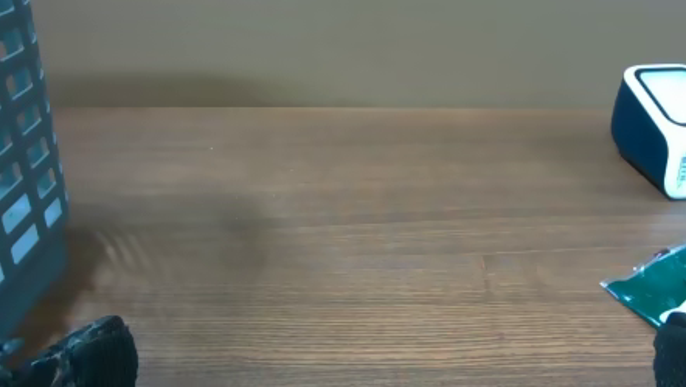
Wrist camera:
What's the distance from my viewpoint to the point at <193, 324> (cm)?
About 34 cm

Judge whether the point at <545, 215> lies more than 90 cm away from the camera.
No

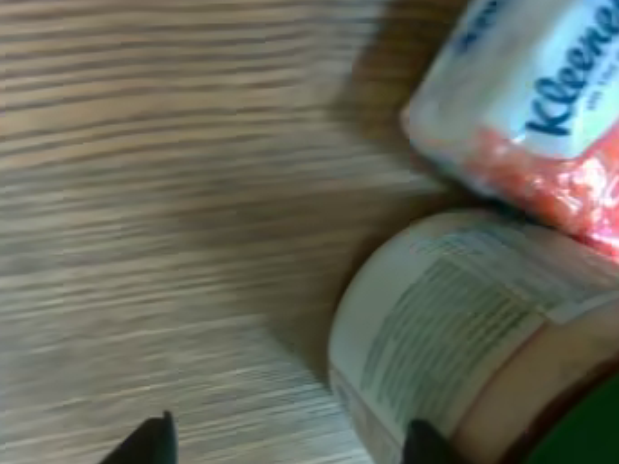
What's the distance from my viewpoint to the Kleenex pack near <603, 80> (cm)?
About 10 cm

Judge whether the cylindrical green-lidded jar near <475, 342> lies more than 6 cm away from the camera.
Yes

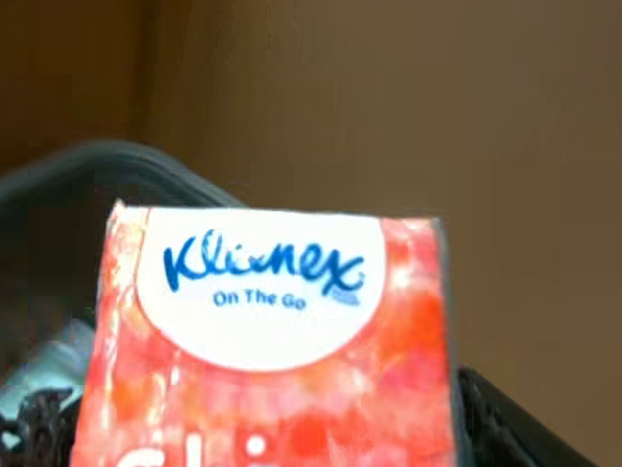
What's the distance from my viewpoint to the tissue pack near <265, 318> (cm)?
About 7 cm

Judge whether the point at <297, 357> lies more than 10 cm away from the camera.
No

